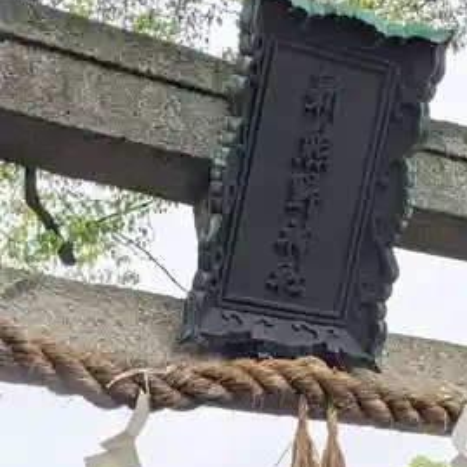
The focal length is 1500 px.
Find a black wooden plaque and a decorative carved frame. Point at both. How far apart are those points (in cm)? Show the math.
Black wooden plaque: at (311, 186), depth ≈ 379.1 cm
Decorative carved frame: at (374, 210), depth ≈ 383.1 cm
Offset across the image ≈ 17.0 cm
Depth offset = 383.1 − 379.1 = 4.0 cm
Total distance = √(offset across the image² + depth offset²) = √(17.0² + 4.0²) = 17.5 cm
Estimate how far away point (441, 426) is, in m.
3.576
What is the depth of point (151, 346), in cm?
365.4
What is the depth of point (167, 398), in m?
3.358
